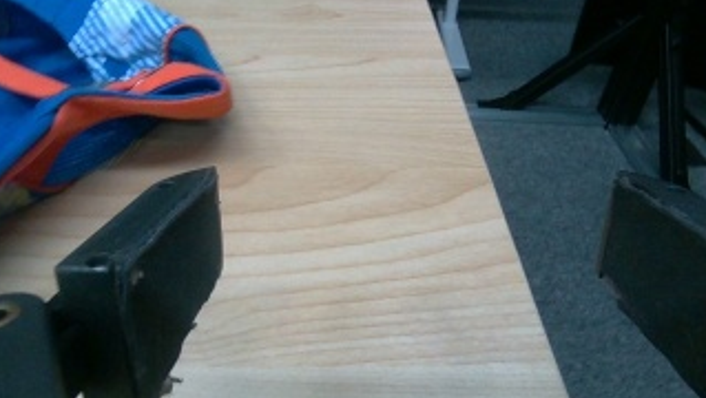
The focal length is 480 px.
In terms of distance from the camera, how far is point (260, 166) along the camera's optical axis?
19.8 cm

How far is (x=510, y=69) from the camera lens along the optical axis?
153.2 cm

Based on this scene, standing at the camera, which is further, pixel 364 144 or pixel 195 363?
pixel 364 144

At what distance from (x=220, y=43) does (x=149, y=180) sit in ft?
0.402

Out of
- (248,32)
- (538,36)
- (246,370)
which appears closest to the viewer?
(246,370)

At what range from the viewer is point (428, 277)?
159mm

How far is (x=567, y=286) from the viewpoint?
0.919 metres

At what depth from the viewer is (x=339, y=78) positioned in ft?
0.830

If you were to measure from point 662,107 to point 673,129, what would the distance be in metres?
0.062

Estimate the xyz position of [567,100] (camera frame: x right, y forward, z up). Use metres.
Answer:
(0.625, 1.372, 0.287)

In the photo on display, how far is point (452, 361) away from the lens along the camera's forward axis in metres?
0.138

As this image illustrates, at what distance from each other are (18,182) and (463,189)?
0.163 metres

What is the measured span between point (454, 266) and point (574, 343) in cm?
78.8

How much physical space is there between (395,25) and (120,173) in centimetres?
19.4

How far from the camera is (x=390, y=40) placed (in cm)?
28.9

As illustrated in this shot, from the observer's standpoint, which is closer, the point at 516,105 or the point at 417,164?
the point at 417,164

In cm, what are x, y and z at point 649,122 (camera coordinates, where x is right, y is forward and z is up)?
(83.2, 131.8, 21.4)

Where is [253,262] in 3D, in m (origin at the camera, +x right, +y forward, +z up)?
(-0.033, 0.161, -0.021)

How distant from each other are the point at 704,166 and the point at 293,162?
1.357 meters

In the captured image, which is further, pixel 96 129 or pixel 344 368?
pixel 96 129

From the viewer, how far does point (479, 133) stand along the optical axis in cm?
126.2

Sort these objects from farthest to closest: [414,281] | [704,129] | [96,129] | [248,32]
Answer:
[704,129] → [248,32] → [96,129] → [414,281]

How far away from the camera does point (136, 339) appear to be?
66 millimetres
